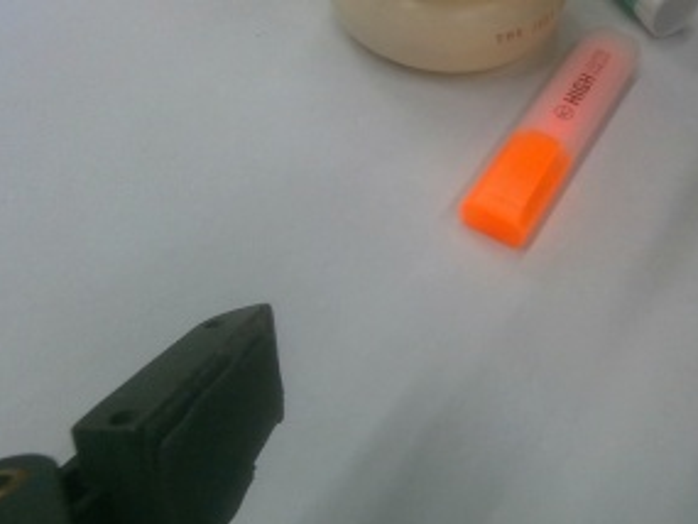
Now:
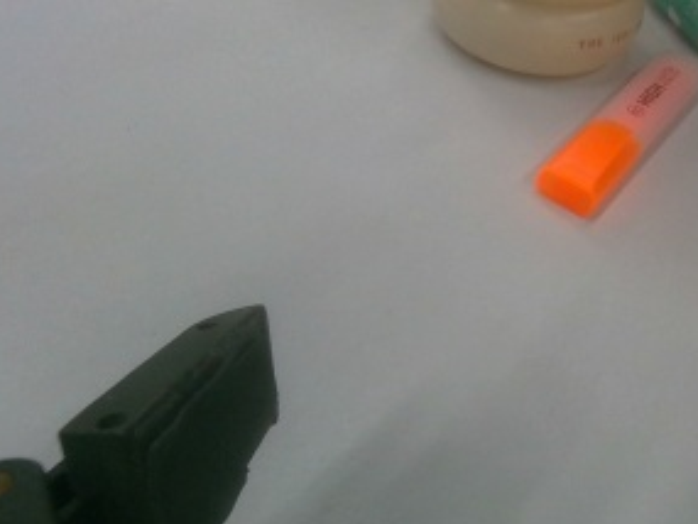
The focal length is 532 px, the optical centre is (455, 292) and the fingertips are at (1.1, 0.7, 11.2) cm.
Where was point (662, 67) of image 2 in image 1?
[591, 50]
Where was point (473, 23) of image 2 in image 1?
[379, 21]
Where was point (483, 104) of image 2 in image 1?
[399, 117]
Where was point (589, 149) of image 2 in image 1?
[514, 172]
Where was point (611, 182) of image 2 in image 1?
[541, 203]
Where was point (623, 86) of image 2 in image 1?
[550, 78]
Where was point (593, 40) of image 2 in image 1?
[512, 31]
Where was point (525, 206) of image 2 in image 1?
[451, 243]
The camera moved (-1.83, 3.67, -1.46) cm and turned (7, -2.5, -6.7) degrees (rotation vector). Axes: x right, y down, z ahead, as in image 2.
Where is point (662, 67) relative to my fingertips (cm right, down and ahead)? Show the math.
Same point in image 1: (591, 50)
Lens distortion: small
With the camera's turn undone = (591, 50) rotated by (-7, 2.5, 6.7) degrees = (632, 140)
Shift in y = 140 − 67 = 73 px
Pixels from centre = 140 − 292 = -152 px
Depth = (focal length × move down − pixels from centre × move ahead) / shift = (532 × 3.67 − (-152) × (-1.46)) / 73 = (1952.44 − 221.92) / 73 = 1730.52 / 73 = 23.7 cm
Right of the camera = (x − centre x) × depth / focal length = (662 − 455) × 23.7 / 532 = 9.2 cm
Down from the camera = (y − centre y) × depth / focal length = (67 − 292) × 23.7 / 532 = -10.0 cm
Offset = (right, down, depth) − fingertips = (9.2, -10.0, 23.7) − (1.1, 0.7, 11.2) = (8.1, -10.7, 12.5) cm
Between the fingers? no
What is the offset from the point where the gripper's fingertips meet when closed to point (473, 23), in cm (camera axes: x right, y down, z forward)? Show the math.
Same point in image 1: (379, 21)
Lens distortion: small
With the camera's turn undone = (379, 21) rotated by (-7, 2.5, 6.7) degrees = (432, 94)
Shift in y = 94 − 23 = 71 px
Pixels from centre = 94 − 292 = -198 px
Depth = (focal length × move down − pixels from centre × move ahead) / shift = (532 × 3.67 − (-198) × (-1.46)) / 71 = (1952.44 − 289.08) / 71 = 1663.36 / 71 = 23.4 cm
Right of the camera = (x − centre x) × depth / focal length = (473 − 455) × 23.4 / 532 = 0.8 cm
Down from the camera = (y − centre y) × depth / focal length = (23 − 292) × 23.4 / 532 = -11.8 cm
Offset = (right, down, depth) − fingertips = (0.8, -11.8, 23.4) − (1.1, 0.7, 11.2) = (-0.3, -12.5, 12.2) cm
Between the fingers? no
